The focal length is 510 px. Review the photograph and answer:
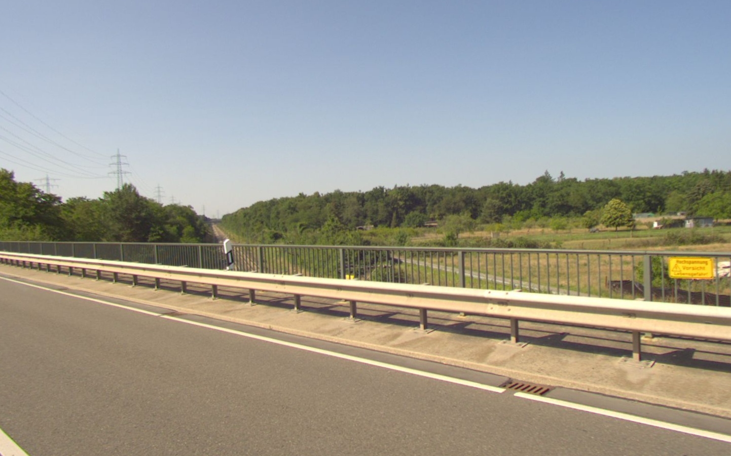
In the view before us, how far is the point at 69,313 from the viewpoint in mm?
11216

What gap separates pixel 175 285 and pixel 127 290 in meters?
4.29

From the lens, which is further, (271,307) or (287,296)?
(271,307)

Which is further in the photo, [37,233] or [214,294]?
[37,233]

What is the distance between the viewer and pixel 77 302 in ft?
43.1

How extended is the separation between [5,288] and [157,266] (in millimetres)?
7579

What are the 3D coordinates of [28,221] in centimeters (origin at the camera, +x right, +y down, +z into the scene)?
(-3483, -68, 5215)

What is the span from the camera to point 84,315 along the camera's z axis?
420 inches

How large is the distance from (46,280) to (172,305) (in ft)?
37.7

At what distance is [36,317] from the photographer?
418 inches

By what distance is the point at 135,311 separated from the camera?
11.0 metres

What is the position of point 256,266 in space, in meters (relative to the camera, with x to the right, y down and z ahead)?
(-2.36, 0.82, 10.89)

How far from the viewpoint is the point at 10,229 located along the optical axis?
167 feet

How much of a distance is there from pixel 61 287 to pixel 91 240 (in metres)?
58.5

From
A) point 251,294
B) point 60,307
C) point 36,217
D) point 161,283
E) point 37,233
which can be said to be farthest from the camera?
point 36,217

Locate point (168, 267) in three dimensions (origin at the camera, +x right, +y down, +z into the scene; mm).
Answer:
(-5408, 1065, 13855)

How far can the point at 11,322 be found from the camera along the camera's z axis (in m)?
10.1

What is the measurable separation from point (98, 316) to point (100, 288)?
16.0 feet

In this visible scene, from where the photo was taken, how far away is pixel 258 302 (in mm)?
10826

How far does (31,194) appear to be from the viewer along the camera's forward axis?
52836mm

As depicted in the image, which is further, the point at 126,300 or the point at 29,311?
the point at 126,300

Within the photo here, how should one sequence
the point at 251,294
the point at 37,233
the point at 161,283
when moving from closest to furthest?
the point at 251,294
the point at 161,283
the point at 37,233

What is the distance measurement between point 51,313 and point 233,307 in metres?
4.24
